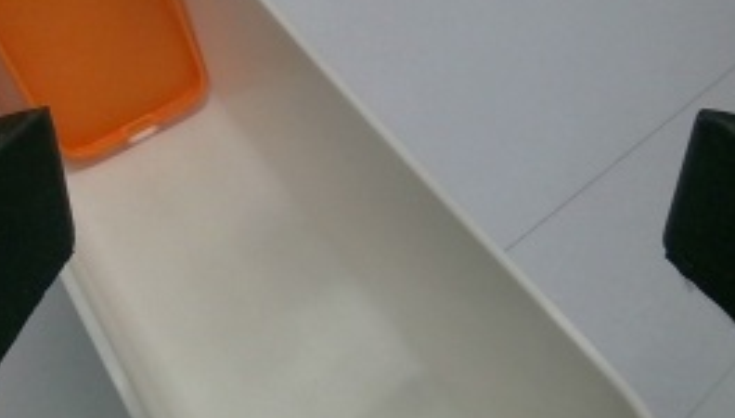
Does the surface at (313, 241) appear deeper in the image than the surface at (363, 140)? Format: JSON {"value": true}
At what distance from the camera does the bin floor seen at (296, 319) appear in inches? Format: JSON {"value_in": 9.3}
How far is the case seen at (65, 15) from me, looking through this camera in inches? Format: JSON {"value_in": 9.1}
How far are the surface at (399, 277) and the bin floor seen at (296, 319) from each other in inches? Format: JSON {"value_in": 1.9}
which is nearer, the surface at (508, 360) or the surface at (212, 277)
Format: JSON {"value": "surface at (508, 360)"}
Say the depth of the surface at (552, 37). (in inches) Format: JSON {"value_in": 13.3}
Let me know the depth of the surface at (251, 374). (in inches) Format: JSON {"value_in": 8.9}
